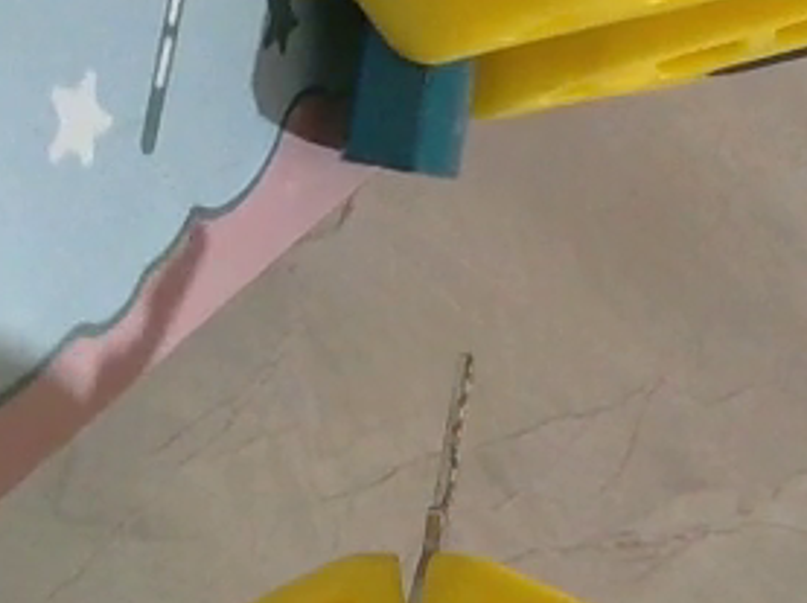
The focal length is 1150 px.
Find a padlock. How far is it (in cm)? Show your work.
Position in the image: (409, 109)
Edges: (349, 93), (470, 115)
Apparent size = √((470 - 349)² + (115 - 93)²) = 123 px
Real size ≈ 1.2 cm
Distance from the camera = focal length · real size / apparent size = 1150 · 1.2 / 123 = 11.2 cm
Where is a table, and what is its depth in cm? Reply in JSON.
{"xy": [799, 365], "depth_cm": 31.4}
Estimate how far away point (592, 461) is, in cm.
24.7
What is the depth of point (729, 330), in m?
0.30
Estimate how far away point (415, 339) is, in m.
0.24
